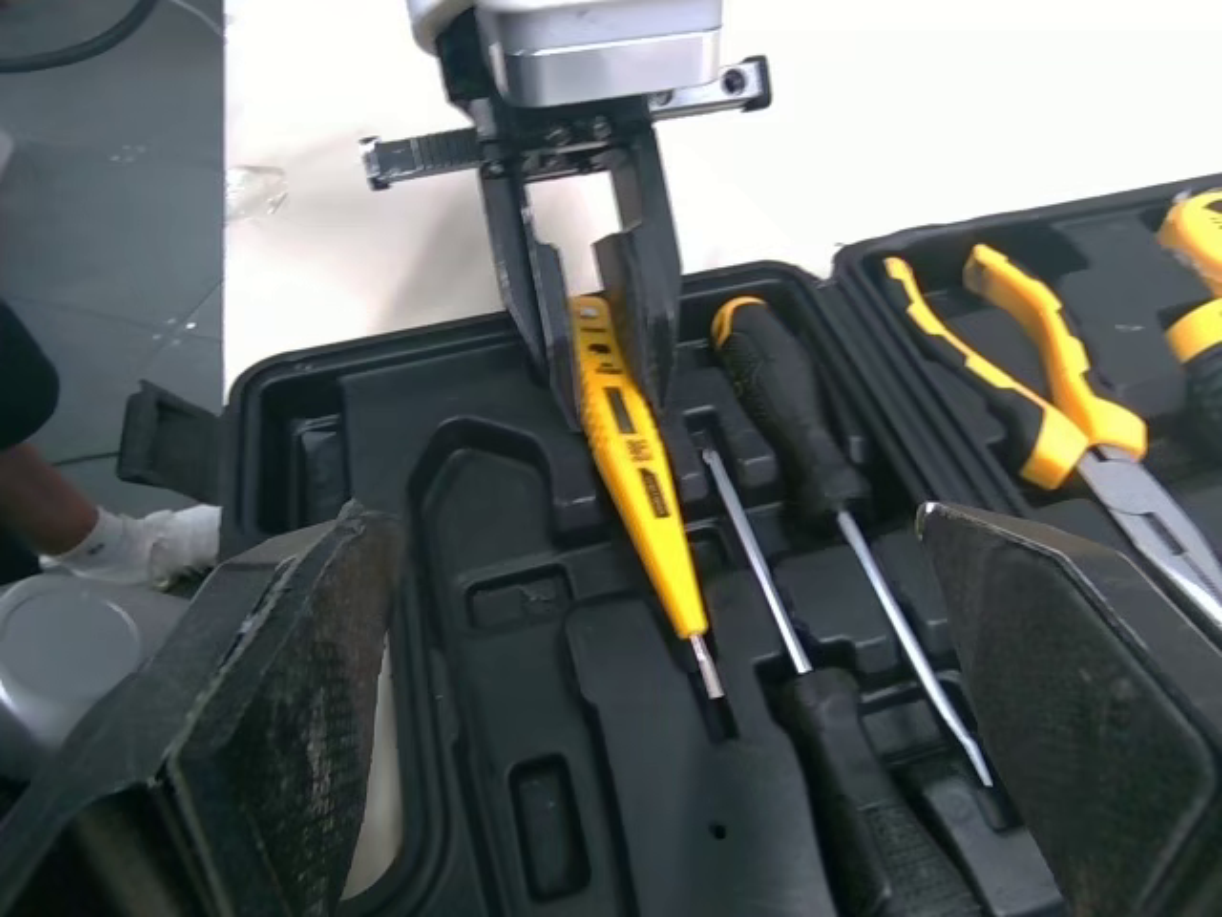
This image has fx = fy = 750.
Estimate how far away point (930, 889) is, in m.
0.150
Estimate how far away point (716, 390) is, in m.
0.232
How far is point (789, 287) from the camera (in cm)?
24.9
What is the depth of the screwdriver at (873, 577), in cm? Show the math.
True size: about 14.0 cm
Opposite edges: (735, 300), (951, 732)
Apparent size = sqrt((951 - 735)^2 + (732 - 300)^2) = 483 px
Depth = focal length * true size / apparent size = 750 * 14.0 / 483 = 21.7 cm
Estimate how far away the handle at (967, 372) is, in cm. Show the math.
True size: about 7.0 cm
Opposite edges: (905, 310), (1070, 475)
Apparent size = sqrt((1070 - 905)^2 + (475 - 310)^2) = 233 px
Depth = focal length * true size / apparent size = 750 * 7.0 / 233 = 22.5 cm
